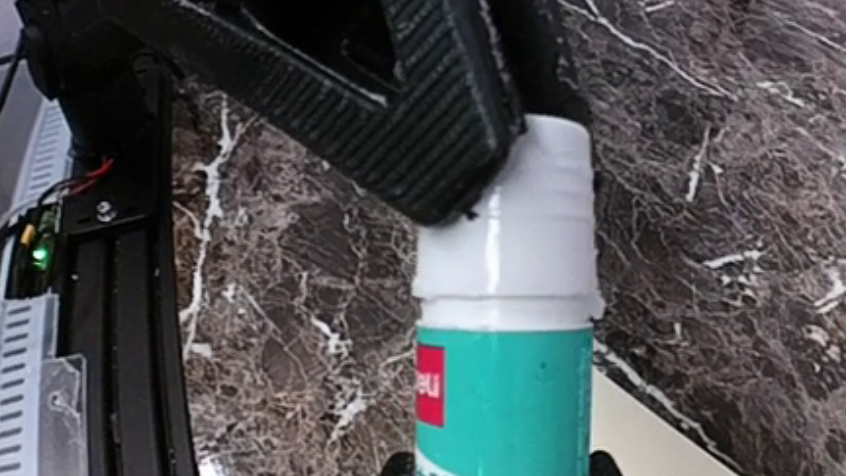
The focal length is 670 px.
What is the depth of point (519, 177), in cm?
7.9
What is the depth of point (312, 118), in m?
0.086
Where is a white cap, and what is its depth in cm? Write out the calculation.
Pixel: (525, 208)
Endpoints: (508, 159), (508, 330)
Apparent size = 330 - 159 = 171 px
Real size ≈ 2.0 cm
Depth = focal length · real size / apparent size = 670 · 2.0 / 171 = 7.8 cm
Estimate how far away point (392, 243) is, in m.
0.393
